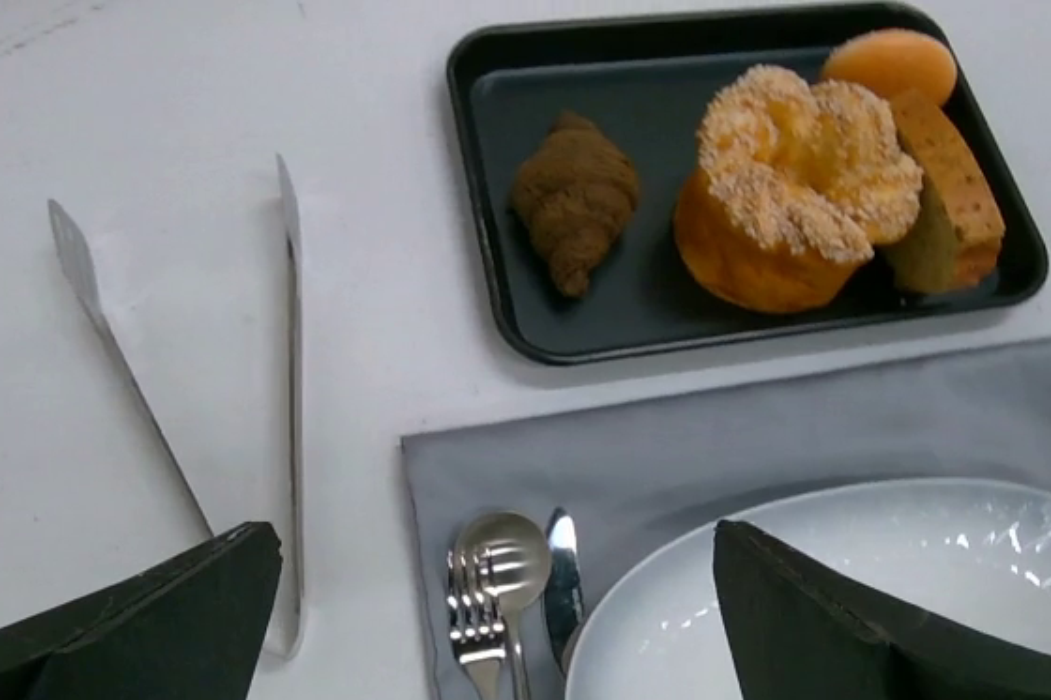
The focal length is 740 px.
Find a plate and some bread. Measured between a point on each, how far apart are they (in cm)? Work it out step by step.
Plate: pixel (1012, 560), depth ~ 38.0 cm
Bread: pixel (950, 250), depth ~ 38.0 cm
Offset across the image ~ 16.5 cm
Depth offset = 38.0 - 38.0 = 0.0 cm
Distance = sqrt(offset across the image**2 + depth offset**2) = sqrt(16.5**2 + 0.0**2) = 16.5 cm
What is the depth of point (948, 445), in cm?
40.5
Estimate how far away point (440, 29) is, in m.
0.487
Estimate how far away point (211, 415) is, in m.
0.387
